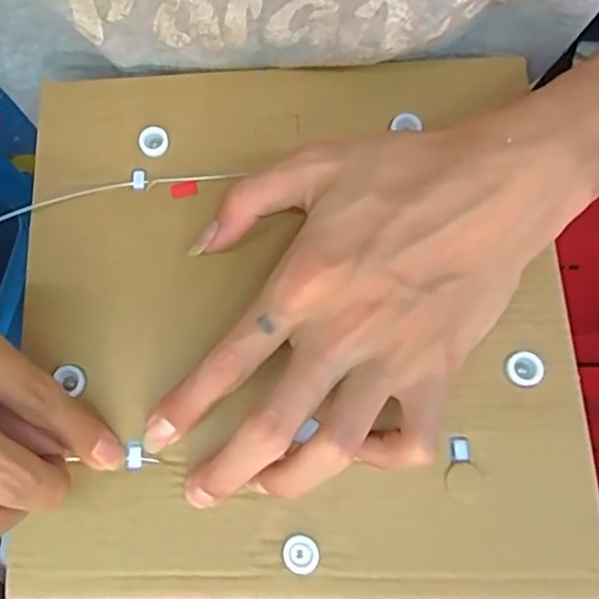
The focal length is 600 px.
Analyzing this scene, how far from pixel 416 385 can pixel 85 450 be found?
4.86 inches

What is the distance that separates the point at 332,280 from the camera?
0.21m

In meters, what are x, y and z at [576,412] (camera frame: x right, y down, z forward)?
(0.102, 0.042, 0.246)

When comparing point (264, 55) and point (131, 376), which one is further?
point (264, 55)

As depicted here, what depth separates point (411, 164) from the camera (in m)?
0.22

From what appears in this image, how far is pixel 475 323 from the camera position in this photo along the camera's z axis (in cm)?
23.0

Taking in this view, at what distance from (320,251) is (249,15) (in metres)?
0.10

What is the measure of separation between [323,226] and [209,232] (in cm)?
4.9

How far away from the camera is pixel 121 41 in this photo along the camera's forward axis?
25.4 cm

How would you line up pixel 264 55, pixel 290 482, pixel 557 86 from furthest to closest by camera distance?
pixel 264 55, pixel 557 86, pixel 290 482

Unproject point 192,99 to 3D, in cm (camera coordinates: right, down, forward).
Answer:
(-4.9, -9.1, 26.9)

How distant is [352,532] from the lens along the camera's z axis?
0.23m

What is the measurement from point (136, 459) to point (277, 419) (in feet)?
0.22

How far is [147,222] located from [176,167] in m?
0.03

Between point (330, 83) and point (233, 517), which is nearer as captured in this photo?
point (233, 517)

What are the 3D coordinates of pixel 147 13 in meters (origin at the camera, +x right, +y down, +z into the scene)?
(-0.062, -0.115, 0.234)

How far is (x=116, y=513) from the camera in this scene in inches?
8.86

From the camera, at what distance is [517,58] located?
282 millimetres

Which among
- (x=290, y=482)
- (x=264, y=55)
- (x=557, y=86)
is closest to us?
(x=290, y=482)

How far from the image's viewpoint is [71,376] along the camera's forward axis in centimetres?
23.4

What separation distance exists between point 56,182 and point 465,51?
196 millimetres

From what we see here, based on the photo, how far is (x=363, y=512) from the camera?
231 millimetres

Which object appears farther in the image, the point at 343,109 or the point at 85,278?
the point at 343,109
